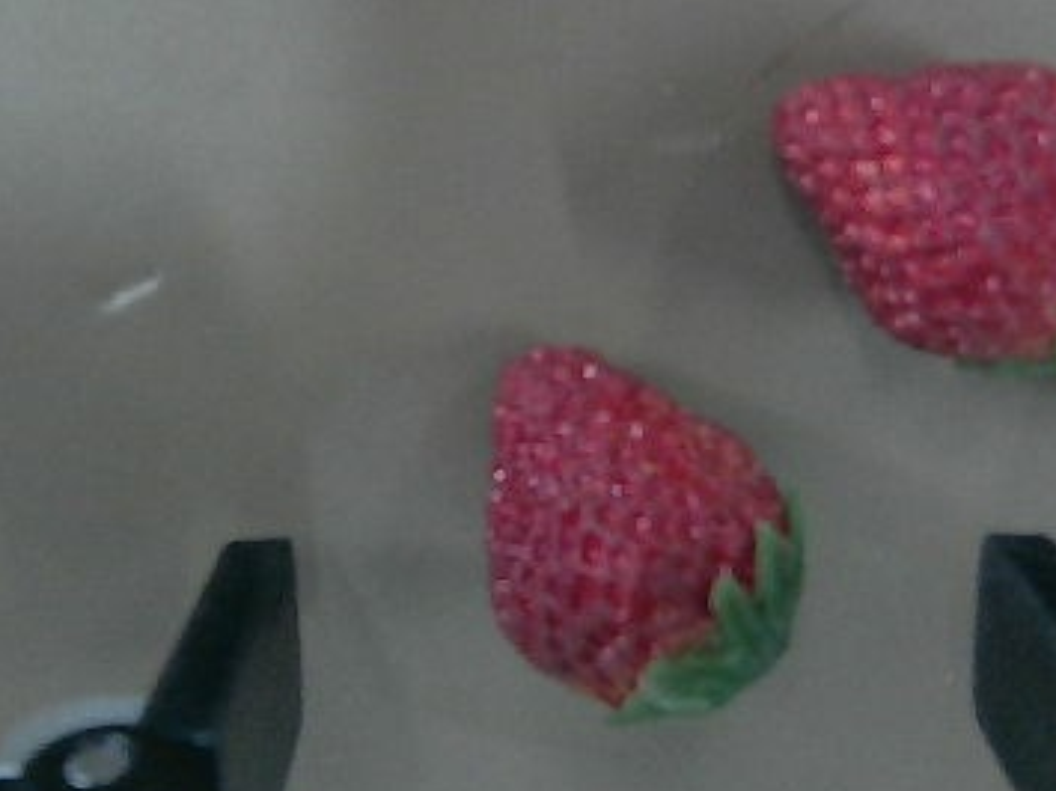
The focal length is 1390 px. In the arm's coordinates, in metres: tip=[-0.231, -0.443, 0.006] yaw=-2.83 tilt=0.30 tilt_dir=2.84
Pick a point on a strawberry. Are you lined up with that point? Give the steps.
Strawberry: at (644, 539)
Going straight down, the gripper lands at: (638, 591)
Offset right in the picture ≈ -0.005 m
Offset up in the picture ≈ 0.020 m
Picture right, in the arm's axes = (cos(yaw), sin(yaw)) = (cos(-2.83), sin(-2.83)) = (-0.952, -0.307)
Picture up, in the arm's axes = (-sin(yaw), cos(yaw)) = (0.307, -0.952)
Move = offset right · picture right + offset up · picture up = -0.005 · (-0.952, -0.307) + 0.020 · (0.307, -0.952) = (0.011, -0.018) m
New position = tip + move = (-0.231, -0.443) + (0.011, -0.018) = (-0.220, -0.461) m
Length of the move = √(0.011² + (-0.018)²) = 0.021 m
Lined up (within 0.02 m)? 0.021 ≥ 0.02, so no
